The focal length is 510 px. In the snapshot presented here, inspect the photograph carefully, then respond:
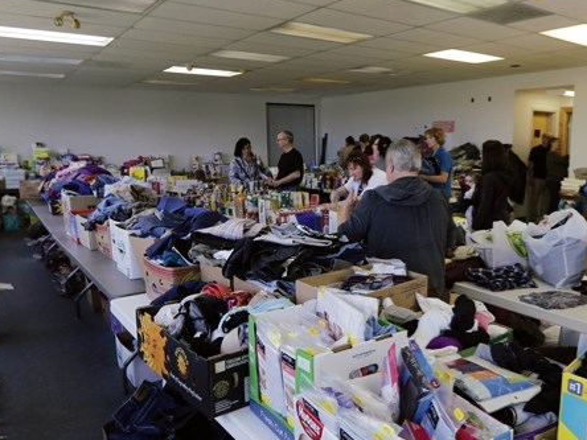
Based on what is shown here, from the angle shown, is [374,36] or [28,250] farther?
[28,250]

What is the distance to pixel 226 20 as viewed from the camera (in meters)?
4.59

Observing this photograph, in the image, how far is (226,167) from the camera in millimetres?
11585

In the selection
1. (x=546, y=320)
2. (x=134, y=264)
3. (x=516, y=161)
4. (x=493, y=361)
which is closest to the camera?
(x=493, y=361)

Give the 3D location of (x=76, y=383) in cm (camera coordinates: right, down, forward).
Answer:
(-140, 108, 357)

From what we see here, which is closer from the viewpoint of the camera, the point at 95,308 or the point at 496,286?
the point at 496,286

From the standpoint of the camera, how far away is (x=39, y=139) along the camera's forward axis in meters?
10.4

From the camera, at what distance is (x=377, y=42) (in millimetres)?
5373

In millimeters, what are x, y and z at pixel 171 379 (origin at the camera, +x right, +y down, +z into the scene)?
(-394, 534, 1760)

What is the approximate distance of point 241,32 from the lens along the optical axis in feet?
16.6

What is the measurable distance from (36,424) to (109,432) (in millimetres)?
865

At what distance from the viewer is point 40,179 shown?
8.91 m

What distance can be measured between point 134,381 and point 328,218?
1.82 meters

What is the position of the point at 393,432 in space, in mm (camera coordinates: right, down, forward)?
(198, 419, 975)

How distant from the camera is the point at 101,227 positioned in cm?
395

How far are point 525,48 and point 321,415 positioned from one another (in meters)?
5.51

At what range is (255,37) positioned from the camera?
17.4 ft

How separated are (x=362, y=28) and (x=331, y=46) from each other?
1.04 meters

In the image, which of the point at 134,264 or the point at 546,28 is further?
the point at 546,28

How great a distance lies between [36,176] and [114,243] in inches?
276

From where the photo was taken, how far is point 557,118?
29.1 ft

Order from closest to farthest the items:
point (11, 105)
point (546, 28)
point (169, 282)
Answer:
point (169, 282)
point (546, 28)
point (11, 105)

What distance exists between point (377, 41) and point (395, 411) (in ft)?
15.7
